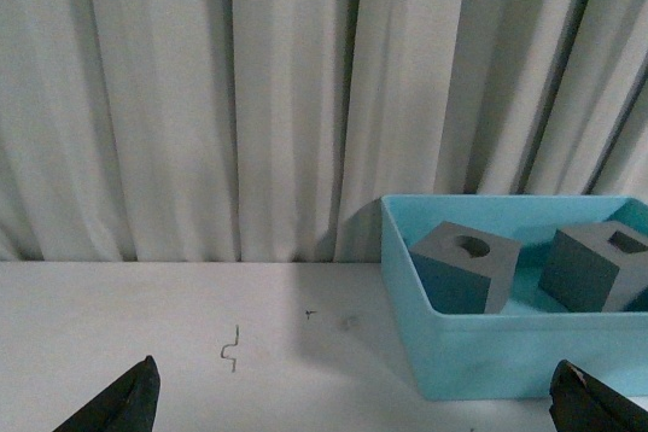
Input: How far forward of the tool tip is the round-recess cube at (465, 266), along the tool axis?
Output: Approx. 328 mm.
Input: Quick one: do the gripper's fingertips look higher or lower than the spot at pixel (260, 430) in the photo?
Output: Higher.
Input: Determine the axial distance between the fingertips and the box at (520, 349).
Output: Approx. 229 mm.
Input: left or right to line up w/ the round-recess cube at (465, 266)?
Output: Right.
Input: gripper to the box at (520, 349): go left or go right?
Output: Right.
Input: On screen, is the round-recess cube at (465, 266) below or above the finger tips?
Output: Above.
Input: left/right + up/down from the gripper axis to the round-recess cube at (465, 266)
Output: Right by 152 mm and down by 167 mm.
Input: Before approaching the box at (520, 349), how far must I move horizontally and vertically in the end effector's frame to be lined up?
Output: Right by 172 mm and down by 189 mm.
